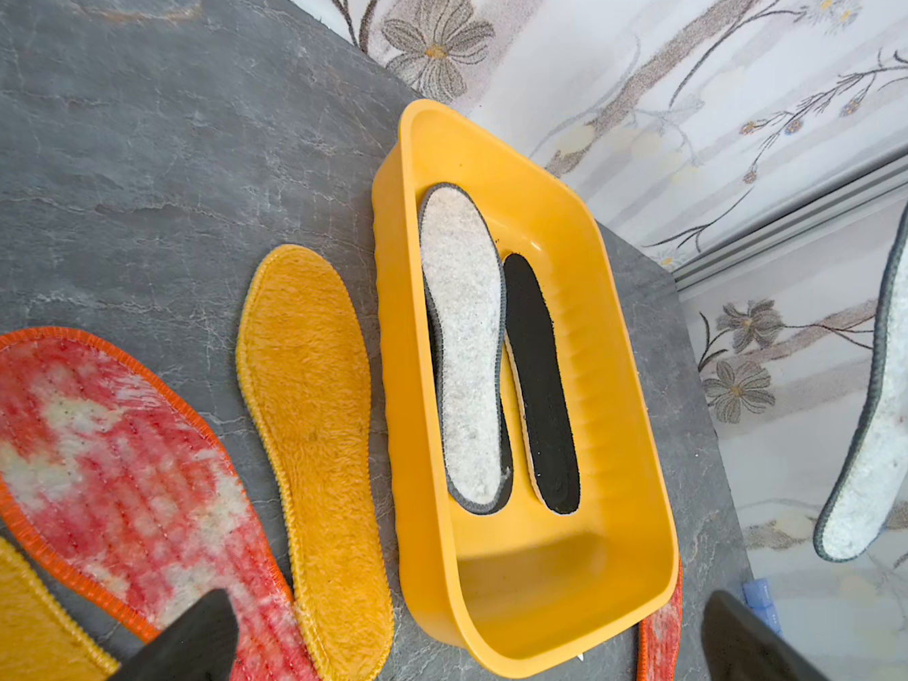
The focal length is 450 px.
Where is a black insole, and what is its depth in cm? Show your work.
Location: (532, 343)
Opposite edges: (516, 254), (562, 513)
Span in the image = sqrt((562 - 516)^2 + (513 - 254)^2) = 263 px
True span: about 22.6 cm
Depth = focal length * true span / span in the image = 450 * 22.6 / 263 = 38.7 cm
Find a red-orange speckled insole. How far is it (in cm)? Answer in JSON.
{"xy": [107, 473], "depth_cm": 19.0}
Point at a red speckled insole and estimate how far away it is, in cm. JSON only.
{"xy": [663, 625], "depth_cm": 43.4}
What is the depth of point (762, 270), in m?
0.76
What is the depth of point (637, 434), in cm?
39.7
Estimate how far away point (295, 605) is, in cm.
21.8
